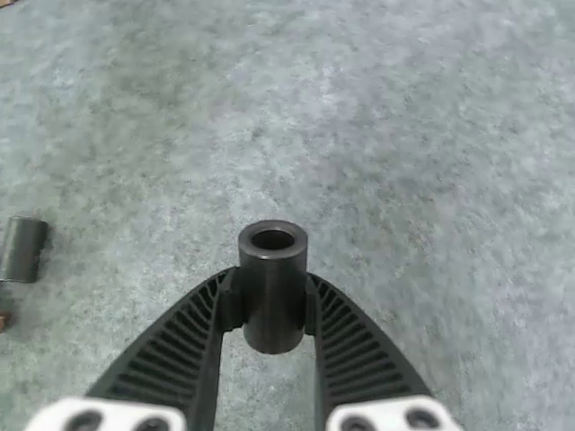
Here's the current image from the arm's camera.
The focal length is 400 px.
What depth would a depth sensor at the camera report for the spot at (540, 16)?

Roughly 248 mm

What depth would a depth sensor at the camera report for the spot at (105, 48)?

Roughly 253 mm

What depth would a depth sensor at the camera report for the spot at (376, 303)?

Roughly 218 mm

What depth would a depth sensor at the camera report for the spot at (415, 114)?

Roughly 238 mm

